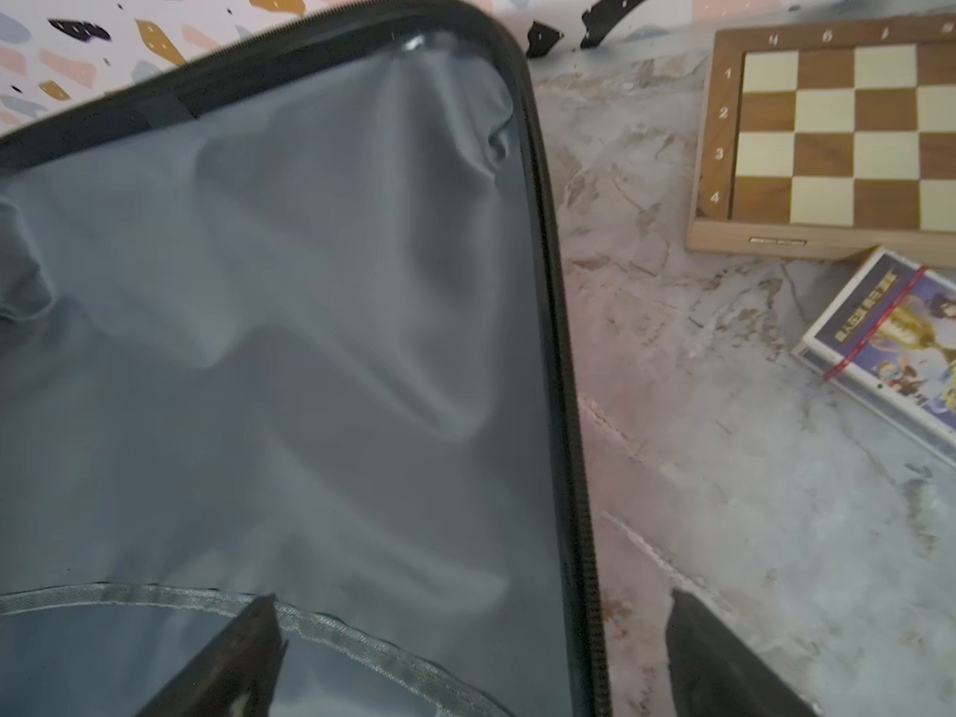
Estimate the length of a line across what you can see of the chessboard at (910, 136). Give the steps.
Physical span: about 12.1 cm
Endpoints: (910, 17), (910, 254)
Apparent span = 254 - 17 = 237 px
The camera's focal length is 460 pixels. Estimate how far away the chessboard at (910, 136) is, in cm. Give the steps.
Distance from the camera = focal length * physical span / apparent span = 460 * 12.1 / 237 = 23.5 cm
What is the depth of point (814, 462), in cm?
21.4
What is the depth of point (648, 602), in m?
0.215
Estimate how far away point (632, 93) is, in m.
0.304
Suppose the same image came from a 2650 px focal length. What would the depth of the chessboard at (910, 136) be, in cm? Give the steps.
Distance from the camera = focal length * physical span / apparent span = 2650 * 12.1 / 237 = 135.3 cm
